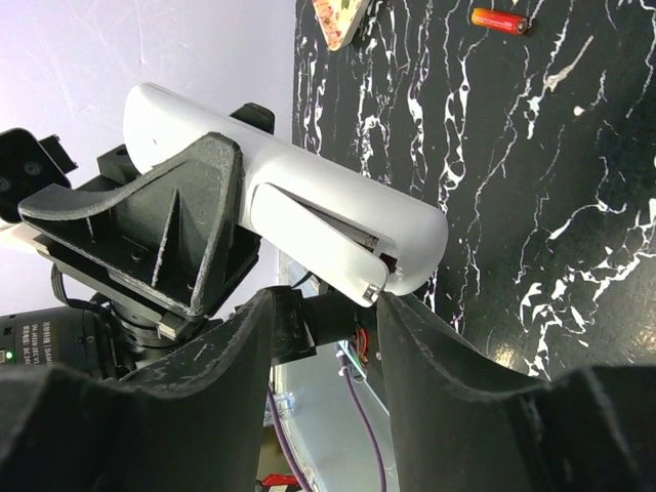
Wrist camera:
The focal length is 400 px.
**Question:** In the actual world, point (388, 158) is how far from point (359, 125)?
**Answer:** My estimate is 0.072m.

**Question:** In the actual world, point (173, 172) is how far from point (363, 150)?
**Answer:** My estimate is 0.330m.

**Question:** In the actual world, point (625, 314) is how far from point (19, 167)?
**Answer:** My estimate is 0.345m.

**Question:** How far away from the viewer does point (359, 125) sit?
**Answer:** Depth: 0.463m.

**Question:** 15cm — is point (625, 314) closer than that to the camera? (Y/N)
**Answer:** N

